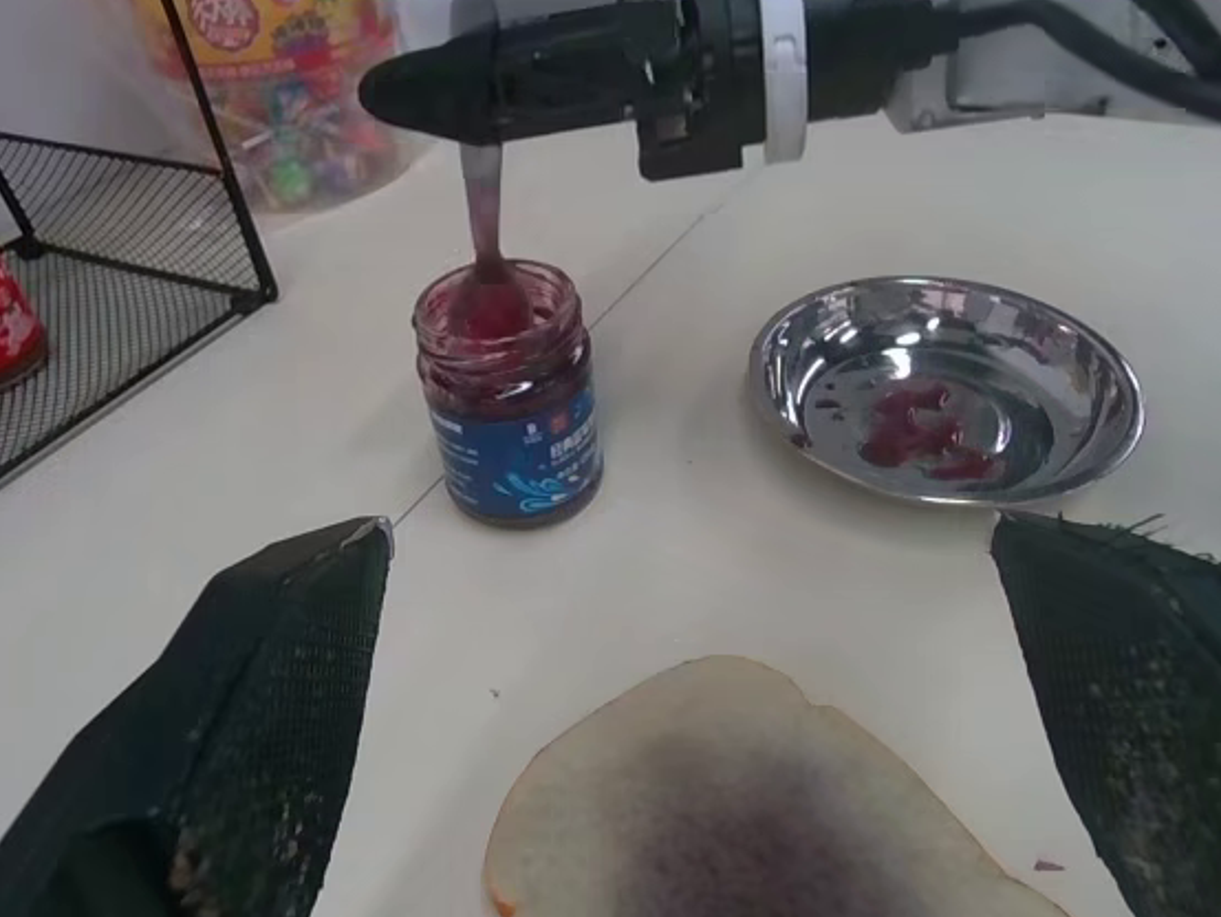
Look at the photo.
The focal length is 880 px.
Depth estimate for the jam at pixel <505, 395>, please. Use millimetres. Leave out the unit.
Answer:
271
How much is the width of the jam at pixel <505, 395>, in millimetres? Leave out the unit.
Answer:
52
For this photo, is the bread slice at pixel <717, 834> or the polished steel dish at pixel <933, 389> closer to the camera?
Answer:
bread slice
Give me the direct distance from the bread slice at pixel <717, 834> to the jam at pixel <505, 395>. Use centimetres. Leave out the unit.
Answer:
13.9
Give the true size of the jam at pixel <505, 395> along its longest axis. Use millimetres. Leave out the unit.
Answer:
82
